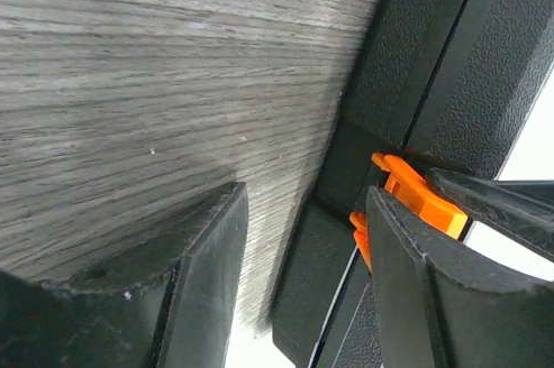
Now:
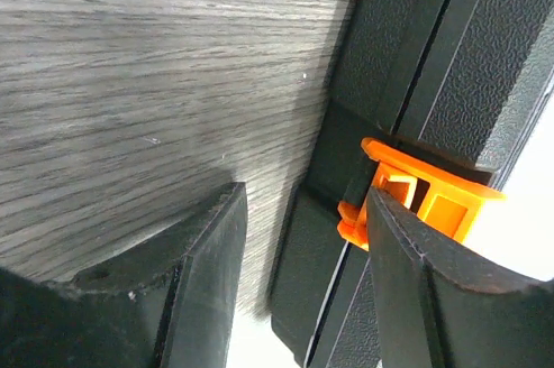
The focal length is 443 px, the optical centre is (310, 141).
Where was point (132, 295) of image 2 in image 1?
on the gripper
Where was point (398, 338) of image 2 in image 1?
on the gripper
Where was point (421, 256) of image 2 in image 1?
on the gripper
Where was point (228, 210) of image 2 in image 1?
on the gripper
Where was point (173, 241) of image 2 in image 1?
on the gripper
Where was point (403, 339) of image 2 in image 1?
on the gripper
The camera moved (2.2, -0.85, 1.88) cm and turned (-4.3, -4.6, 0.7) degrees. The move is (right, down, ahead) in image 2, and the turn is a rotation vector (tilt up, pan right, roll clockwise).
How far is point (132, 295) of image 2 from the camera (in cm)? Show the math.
In image 1: it moves with the camera, so can't triangulate
Depth ~ 5.4 cm
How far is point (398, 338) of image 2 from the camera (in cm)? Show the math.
In image 1: it moves with the camera, so can't triangulate
Depth ~ 9.2 cm
